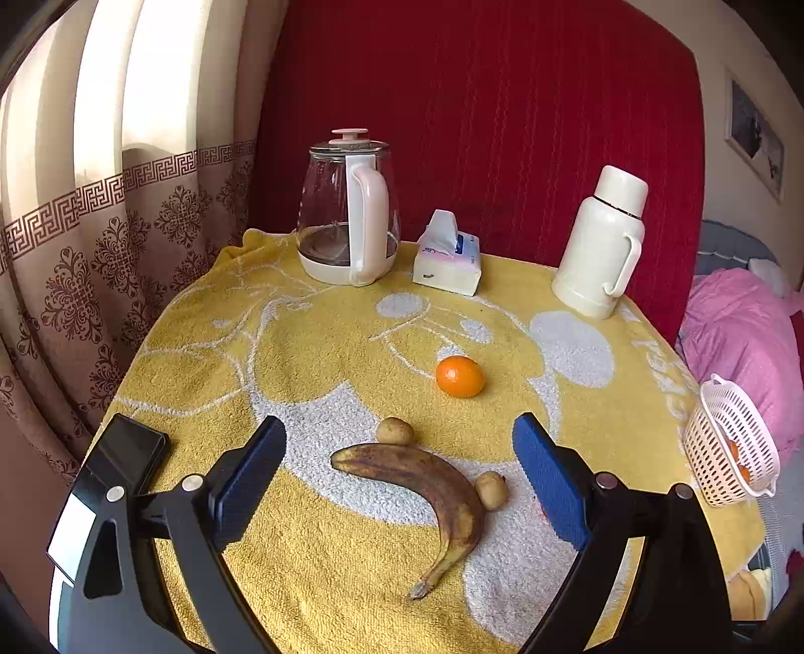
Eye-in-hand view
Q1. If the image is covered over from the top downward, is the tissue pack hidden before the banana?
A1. yes

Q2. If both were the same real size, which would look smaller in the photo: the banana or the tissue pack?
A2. the tissue pack

